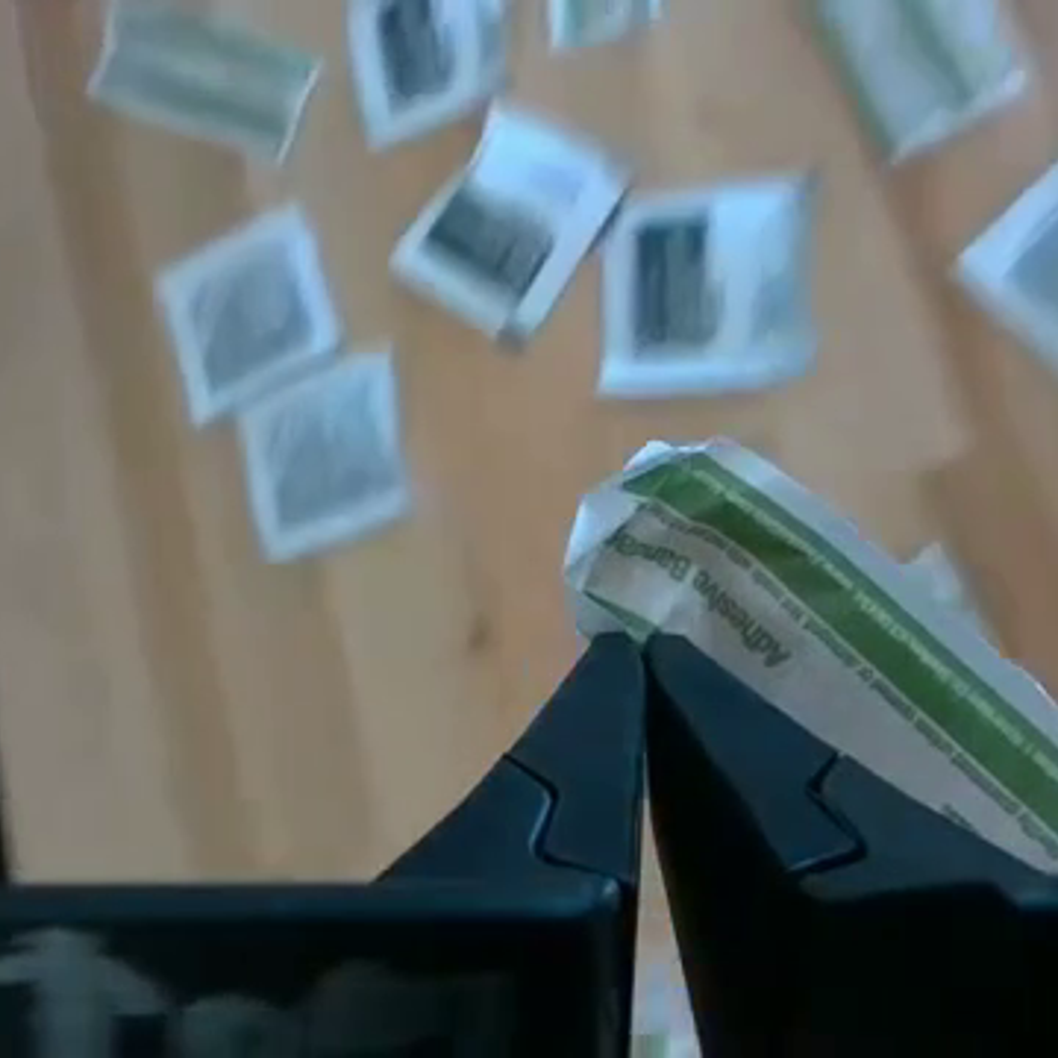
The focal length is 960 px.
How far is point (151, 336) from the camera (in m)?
0.311
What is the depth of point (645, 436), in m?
0.254
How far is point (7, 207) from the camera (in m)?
0.338
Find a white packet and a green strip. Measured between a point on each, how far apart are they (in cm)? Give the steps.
White packet: at (709, 333), depth ≈ 24.9 cm
Green strip: at (689, 483), depth ≈ 10.9 cm
Offset in the image plane ≈ 5.0 cm
Depth offset = 24.9 - 10.9 = 14.0 cm
Distance = √(offset in the image plane² + depth offset²) = √(5.0² + 14.0²) = 14.9 cm
